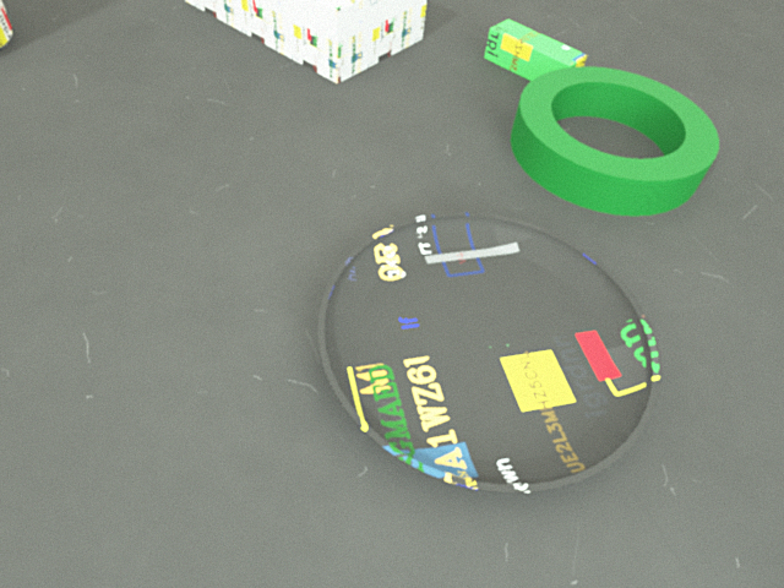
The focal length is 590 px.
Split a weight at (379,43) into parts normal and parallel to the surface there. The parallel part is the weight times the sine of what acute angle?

90 degrees.

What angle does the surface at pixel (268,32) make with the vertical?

0 degrees.

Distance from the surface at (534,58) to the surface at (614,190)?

13.3 centimetres.

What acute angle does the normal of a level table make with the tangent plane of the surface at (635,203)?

0 degrees.

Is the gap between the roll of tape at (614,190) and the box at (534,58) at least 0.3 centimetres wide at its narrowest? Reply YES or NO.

YES.

